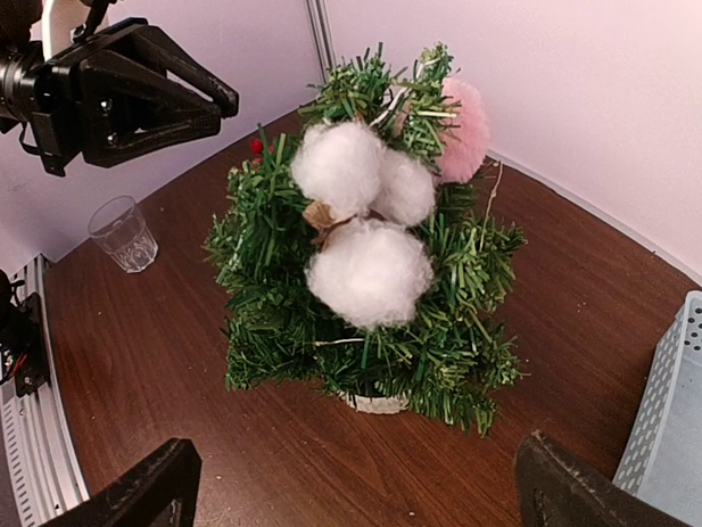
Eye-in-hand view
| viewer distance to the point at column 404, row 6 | 53.3 cm |
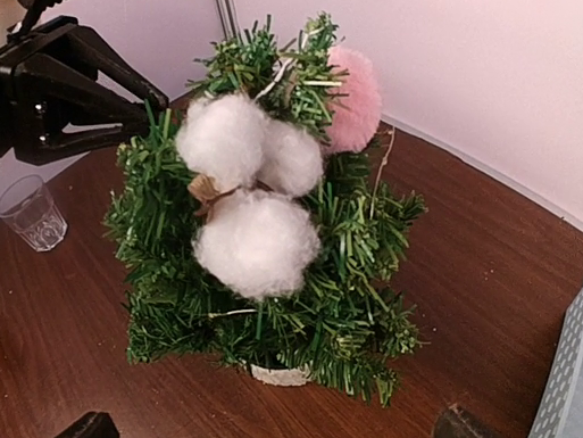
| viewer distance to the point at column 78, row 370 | 35.8 cm |
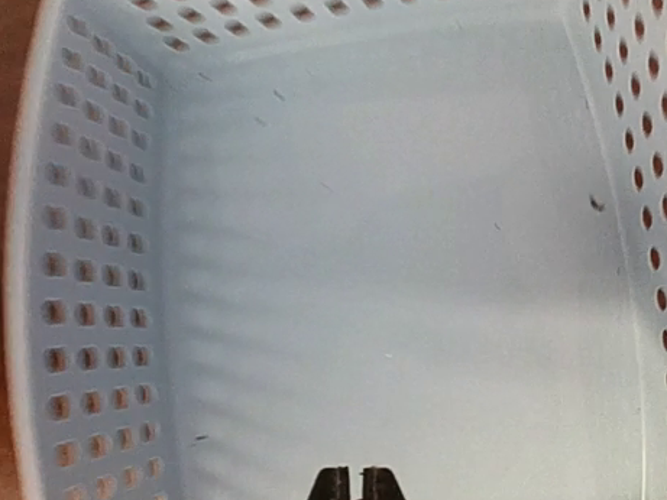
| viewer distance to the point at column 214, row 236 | 20.2 cm |
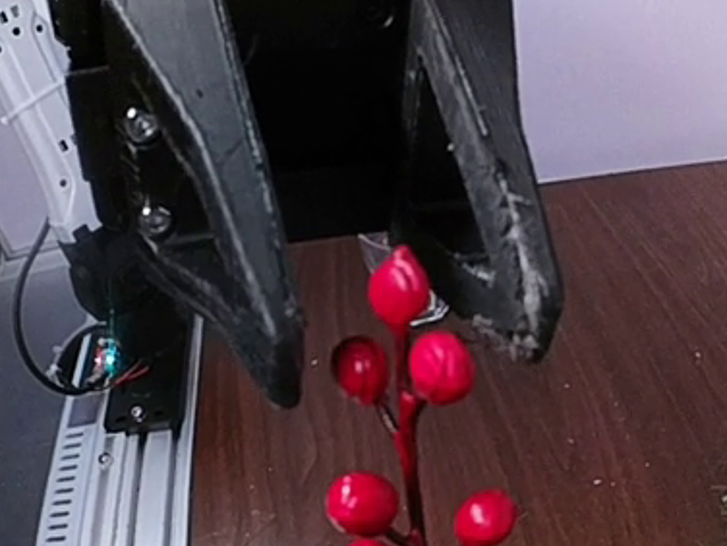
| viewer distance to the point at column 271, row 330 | 8.0 cm |
